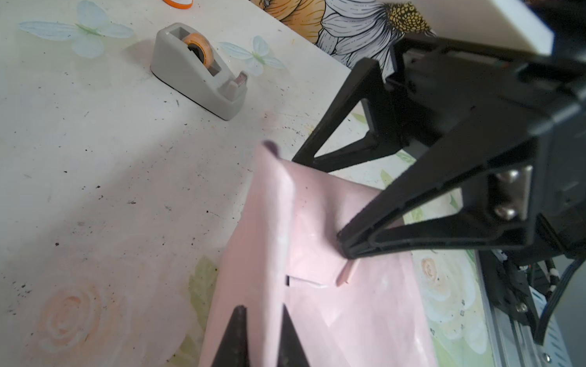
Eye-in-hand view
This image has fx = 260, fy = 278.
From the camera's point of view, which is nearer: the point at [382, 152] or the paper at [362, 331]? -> It looks like the paper at [362, 331] is nearer.
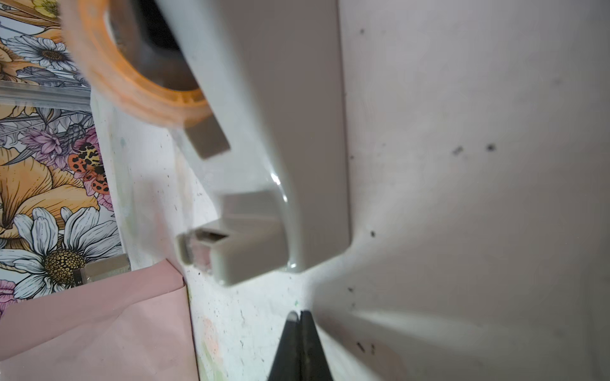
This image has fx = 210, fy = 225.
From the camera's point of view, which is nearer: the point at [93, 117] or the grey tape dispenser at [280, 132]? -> It looks like the grey tape dispenser at [280, 132] is nearer.
